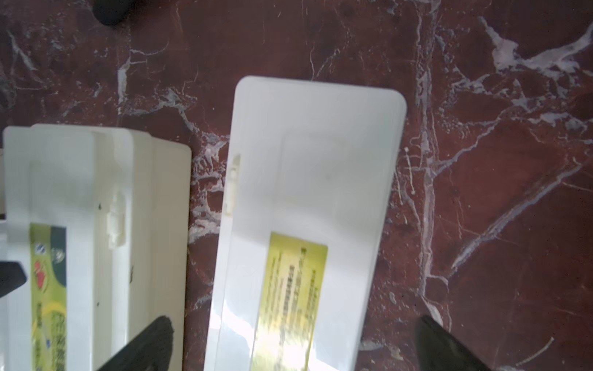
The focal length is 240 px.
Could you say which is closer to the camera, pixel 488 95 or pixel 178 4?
pixel 488 95

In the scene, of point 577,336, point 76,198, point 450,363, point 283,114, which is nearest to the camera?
point 450,363

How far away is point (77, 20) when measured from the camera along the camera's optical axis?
10.17 inches

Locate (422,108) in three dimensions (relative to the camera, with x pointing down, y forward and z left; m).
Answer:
(-0.059, 0.204, -0.102)

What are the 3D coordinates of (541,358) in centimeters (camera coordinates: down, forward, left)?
(12.7, 19.6, -19.4)

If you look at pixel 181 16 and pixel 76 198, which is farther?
pixel 181 16

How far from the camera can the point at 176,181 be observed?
219mm

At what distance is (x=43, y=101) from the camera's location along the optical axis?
0.887ft

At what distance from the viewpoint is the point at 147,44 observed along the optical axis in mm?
245

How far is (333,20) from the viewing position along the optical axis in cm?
21.3

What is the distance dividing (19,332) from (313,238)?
0.737 feet

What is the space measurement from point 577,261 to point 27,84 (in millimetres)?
551

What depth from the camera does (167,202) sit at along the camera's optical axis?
0.207m

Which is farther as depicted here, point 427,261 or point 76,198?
point 427,261

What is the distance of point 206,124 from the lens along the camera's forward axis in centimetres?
23.8

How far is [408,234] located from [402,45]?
0.146m

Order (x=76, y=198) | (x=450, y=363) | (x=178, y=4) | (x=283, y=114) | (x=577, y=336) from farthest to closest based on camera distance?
(x=178, y=4), (x=577, y=336), (x=76, y=198), (x=283, y=114), (x=450, y=363)

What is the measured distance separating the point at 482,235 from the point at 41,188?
1.068 ft

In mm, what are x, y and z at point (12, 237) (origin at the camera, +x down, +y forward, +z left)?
(34, 168, 201)

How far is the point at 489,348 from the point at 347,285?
170 mm

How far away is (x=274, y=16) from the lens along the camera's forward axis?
22.2 centimetres

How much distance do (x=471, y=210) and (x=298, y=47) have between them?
0.634 ft

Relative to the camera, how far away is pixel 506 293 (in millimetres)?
199
